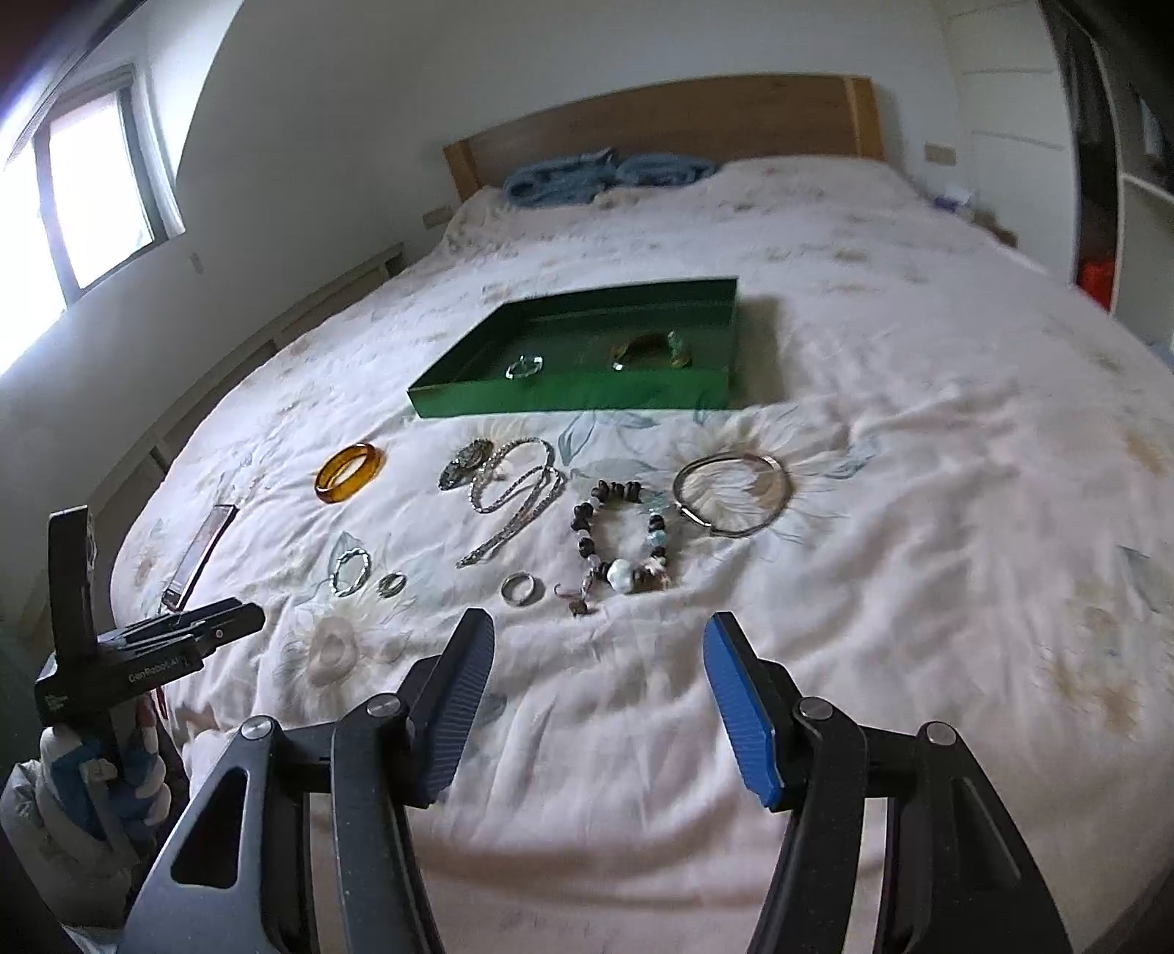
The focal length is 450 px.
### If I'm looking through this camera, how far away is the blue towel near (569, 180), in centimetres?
I'd estimate 130.7 centimetres.

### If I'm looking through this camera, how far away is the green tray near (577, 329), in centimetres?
I'd estimate 49.0 centimetres.

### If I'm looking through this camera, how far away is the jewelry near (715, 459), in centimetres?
I'd estimate 28.1 centimetres.

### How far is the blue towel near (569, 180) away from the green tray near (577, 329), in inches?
About 48.9 inches apart.

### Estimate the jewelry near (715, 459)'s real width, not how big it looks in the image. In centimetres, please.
Around 7.1 centimetres across.

